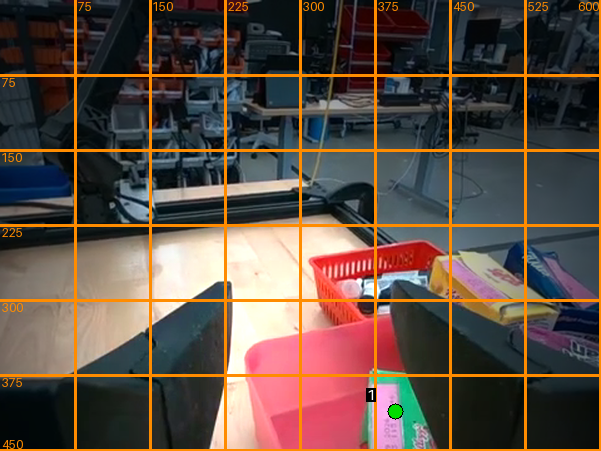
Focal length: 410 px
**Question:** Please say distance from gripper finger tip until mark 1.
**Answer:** Roughly 9.6cm

